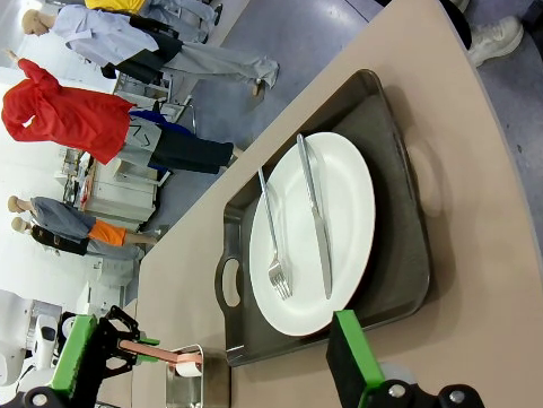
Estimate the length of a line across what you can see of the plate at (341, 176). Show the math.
True span ≈ 25.2 cm
Edges: (295, 334), (329, 133)
Apparent span = √((329 - 295)² + (334 - 133)²) = 204 px
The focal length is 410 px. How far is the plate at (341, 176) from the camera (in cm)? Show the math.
Distance from the camera = focal length × true span / apparent span = 410 × 25.2 / 204 = 50.6 cm
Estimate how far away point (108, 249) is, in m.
4.946
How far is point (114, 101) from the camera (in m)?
2.598
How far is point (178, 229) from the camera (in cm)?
103.9
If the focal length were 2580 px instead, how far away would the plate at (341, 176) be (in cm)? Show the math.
Distance from the camera = focal length × true span / apparent span = 2580 × 25.2 / 204 = 318.7 cm
